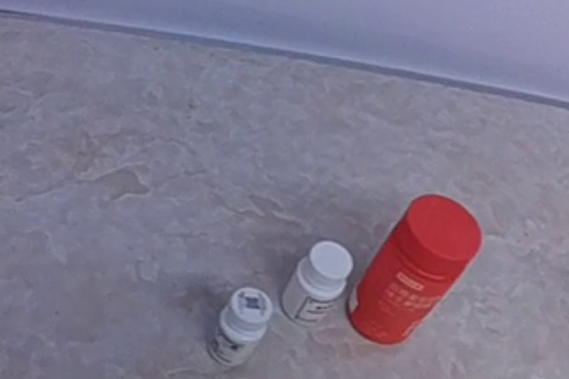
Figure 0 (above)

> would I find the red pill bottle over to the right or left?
right
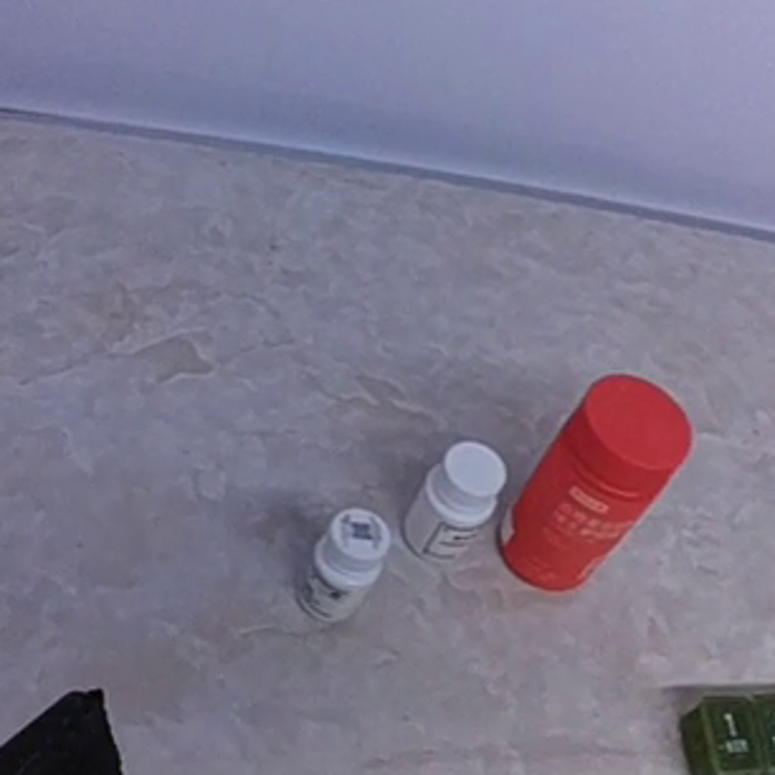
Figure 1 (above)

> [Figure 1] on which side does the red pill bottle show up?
right
